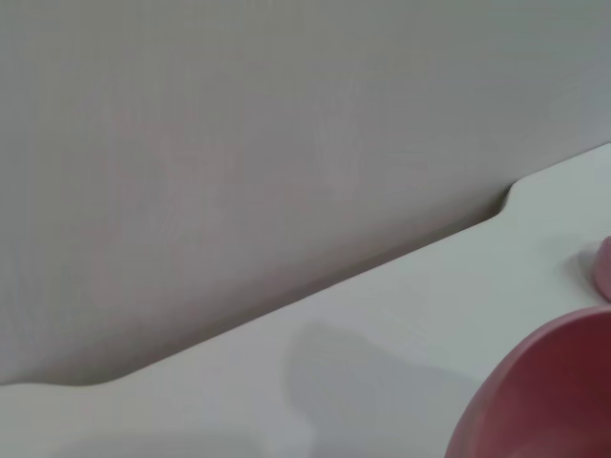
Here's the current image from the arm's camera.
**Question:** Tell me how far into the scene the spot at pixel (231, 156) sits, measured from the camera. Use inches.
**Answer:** 11.1

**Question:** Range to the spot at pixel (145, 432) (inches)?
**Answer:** 11.7

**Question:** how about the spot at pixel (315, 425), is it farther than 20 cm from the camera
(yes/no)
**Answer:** yes

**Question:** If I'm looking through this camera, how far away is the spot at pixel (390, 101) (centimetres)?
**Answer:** 32.0

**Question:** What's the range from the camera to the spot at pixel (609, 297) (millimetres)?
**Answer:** 399

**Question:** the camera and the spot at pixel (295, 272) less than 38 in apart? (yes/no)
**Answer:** yes

